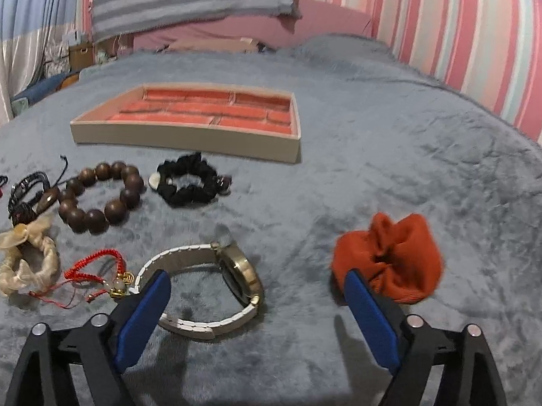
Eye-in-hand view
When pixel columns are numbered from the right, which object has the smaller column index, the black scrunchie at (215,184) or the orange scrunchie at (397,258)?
the orange scrunchie
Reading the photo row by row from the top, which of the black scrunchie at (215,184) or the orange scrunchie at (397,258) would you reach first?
the black scrunchie
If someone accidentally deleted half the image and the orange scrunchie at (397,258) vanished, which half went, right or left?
right
